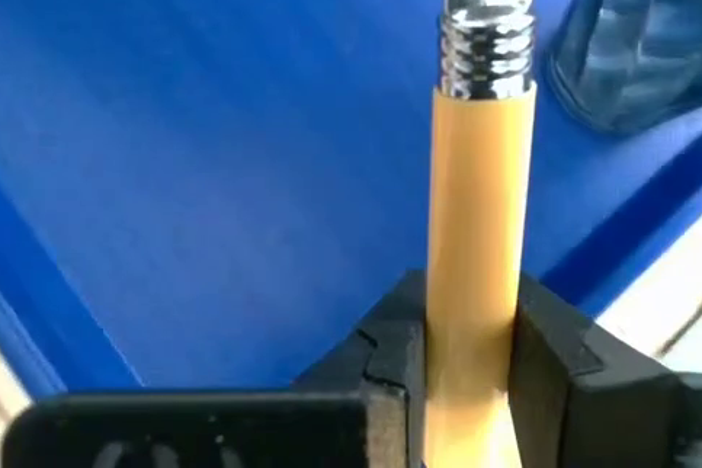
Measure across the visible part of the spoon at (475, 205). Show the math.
True size ≈ 1.5 cm
Opposite edges: (430, 204), (526, 208)
Apparent size = √((526 − 430)² + (208 − 204)²) = 96 px
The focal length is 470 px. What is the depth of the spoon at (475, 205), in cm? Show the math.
Depth = focal length × true size ÷ apparent size = 470 × 1.5 ÷ 96 = 7.3 cm
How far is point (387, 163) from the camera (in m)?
0.21
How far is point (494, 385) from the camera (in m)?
0.08
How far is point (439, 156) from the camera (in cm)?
7.4
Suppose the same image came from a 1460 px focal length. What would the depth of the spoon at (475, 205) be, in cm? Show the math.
Depth = focal length × true size ÷ apparent size = 1460 × 1.5 ÷ 96 = 22.8 cm
